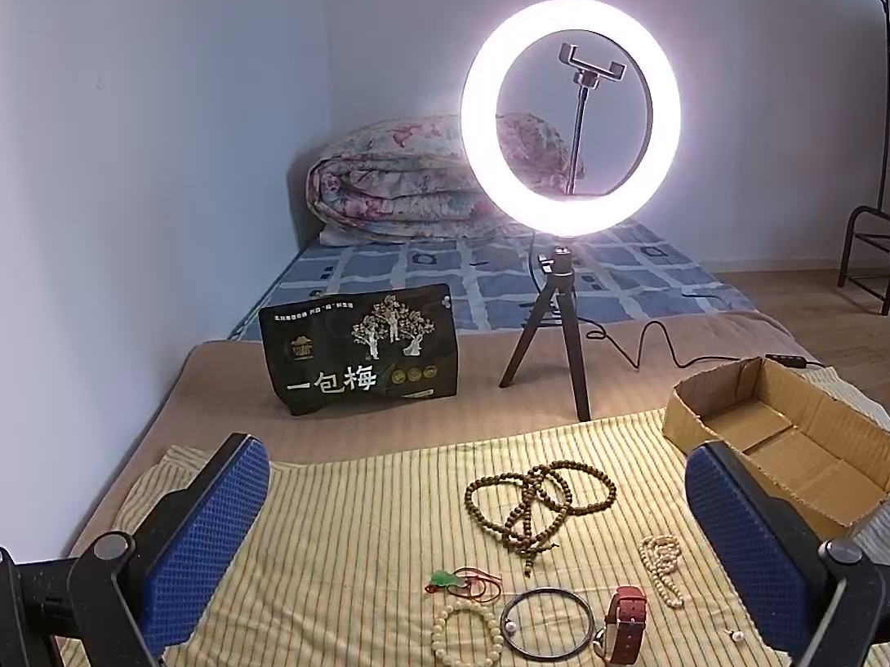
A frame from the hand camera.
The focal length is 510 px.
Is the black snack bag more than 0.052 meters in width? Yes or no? yes
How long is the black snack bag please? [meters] 0.233 meters
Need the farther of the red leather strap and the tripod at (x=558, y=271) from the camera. the tripod
